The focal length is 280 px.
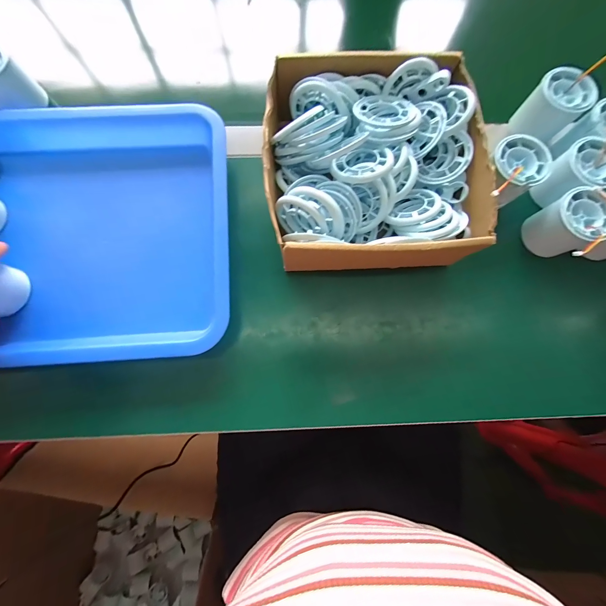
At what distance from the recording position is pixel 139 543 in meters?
0.832

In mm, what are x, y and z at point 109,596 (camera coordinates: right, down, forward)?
(-554, 838, 789)

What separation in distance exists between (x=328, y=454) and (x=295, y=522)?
0.368 ft

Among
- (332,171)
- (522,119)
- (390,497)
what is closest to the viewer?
(332,171)

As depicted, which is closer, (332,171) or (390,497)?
(332,171)

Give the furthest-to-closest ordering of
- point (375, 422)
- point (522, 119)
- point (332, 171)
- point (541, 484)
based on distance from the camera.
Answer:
1. point (541, 484)
2. point (522, 119)
3. point (375, 422)
4. point (332, 171)

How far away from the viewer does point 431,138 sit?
0.266 metres

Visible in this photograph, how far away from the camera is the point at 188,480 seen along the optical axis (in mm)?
853

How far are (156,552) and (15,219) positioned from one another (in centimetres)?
99.6

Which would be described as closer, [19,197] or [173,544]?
[19,197]

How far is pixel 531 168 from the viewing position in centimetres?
27.5

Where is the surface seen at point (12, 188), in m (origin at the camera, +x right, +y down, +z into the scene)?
(-0.325, -0.128, 0.309)

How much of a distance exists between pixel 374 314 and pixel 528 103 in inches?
11.91

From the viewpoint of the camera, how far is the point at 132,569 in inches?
32.11

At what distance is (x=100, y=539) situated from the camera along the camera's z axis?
0.807 meters

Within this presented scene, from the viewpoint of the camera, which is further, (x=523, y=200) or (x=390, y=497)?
(x=390, y=497)

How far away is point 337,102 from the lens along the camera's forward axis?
0.864 feet

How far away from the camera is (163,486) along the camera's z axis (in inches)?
32.90

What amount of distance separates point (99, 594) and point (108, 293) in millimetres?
1058

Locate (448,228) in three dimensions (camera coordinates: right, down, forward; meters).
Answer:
(0.134, -0.069, 0.255)

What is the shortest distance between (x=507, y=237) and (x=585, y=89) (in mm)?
161

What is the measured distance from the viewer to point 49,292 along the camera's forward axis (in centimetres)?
29.7

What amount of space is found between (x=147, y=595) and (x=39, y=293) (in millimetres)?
1013
